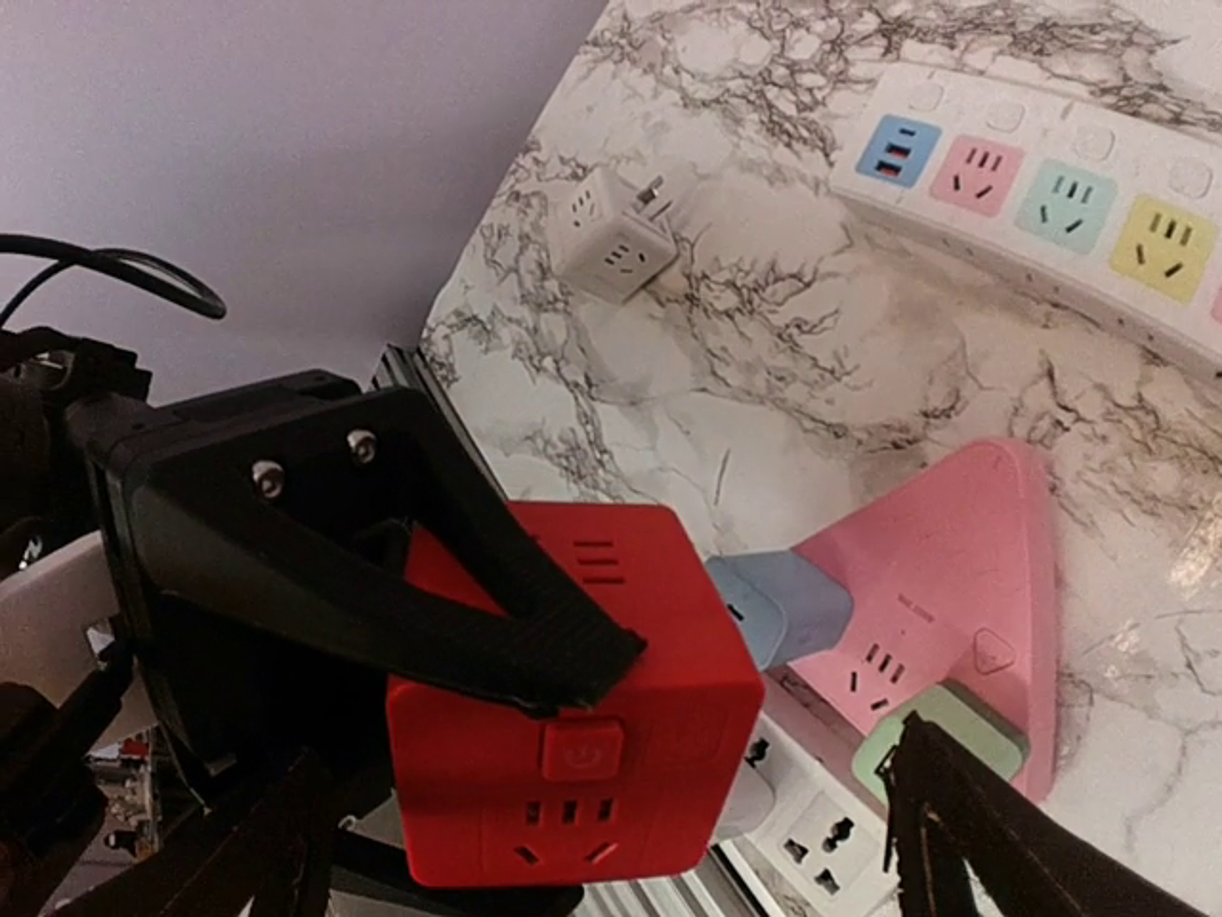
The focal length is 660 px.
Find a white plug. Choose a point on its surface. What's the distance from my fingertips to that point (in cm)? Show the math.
Where the fingertips would meet: pixel (602, 788), depth ≈ 9.4 cm
White plug: pixel (613, 243), depth ≈ 36.6 cm
Ahead = object depth - fingertip depth = 36.6 - 9.4 = 27.2 cm
Right of the fingertips ≈ 0.9 cm
Down from the fingertips ≈ -17.2 cm
Straight-line distance = √(ahead² + right² + down²) = √(27.2² + 0.9² + (-17.2)²) = 32.2 cm
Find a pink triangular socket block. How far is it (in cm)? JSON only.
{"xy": [948, 564], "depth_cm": 19.4}
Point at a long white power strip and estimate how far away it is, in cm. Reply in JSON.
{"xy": [1089, 205], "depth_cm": 18.1}
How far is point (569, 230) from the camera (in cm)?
38.1
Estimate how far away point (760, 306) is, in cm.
33.2
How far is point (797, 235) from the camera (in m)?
0.32
